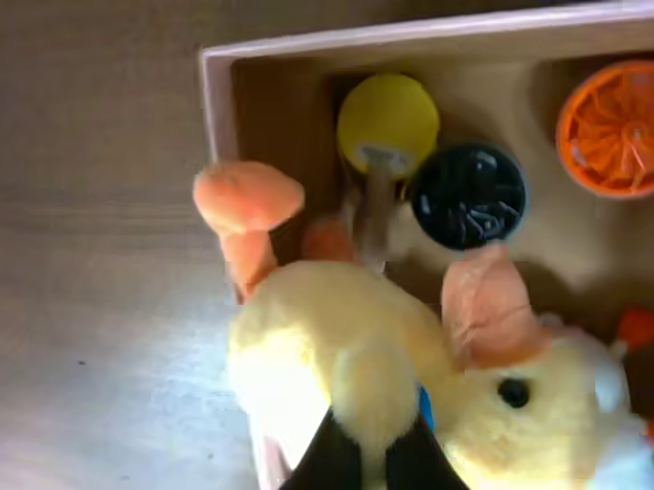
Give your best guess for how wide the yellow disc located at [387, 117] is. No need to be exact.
My estimate is 0.05 m.
